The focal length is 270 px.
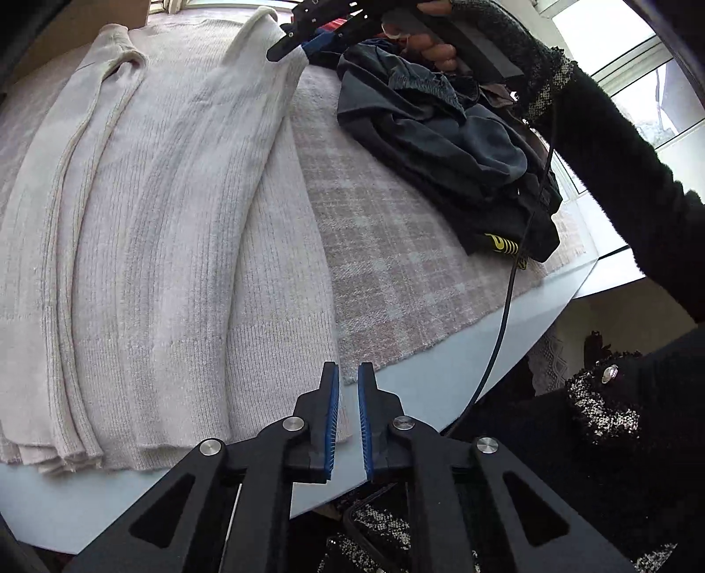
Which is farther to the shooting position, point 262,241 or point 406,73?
point 406,73

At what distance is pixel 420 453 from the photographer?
64 millimetres

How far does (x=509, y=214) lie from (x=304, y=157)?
0.239 meters

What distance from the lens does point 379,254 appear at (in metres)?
0.201

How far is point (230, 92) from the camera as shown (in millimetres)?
173

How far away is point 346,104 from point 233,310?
0.232 meters

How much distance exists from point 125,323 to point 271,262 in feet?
0.321

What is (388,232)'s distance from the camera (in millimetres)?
212

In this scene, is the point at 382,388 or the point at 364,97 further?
the point at 364,97

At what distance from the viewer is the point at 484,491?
50 mm

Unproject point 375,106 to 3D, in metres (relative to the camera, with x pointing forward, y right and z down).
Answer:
(0.227, 0.027, -0.197)

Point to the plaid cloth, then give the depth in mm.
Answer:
(396, 264), 206 mm

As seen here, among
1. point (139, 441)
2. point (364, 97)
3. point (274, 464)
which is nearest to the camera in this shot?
point (274, 464)

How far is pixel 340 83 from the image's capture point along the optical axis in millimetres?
257

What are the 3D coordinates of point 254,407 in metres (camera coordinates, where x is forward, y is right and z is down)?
(0.133, -0.052, 0.060)

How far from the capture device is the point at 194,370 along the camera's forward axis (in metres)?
0.119

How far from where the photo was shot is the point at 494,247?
26.6 cm

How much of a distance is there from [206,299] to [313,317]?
0.211 ft

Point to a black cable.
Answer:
(506, 308)

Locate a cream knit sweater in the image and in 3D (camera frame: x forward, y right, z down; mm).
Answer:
(176, 220), at (139, -108, -49)
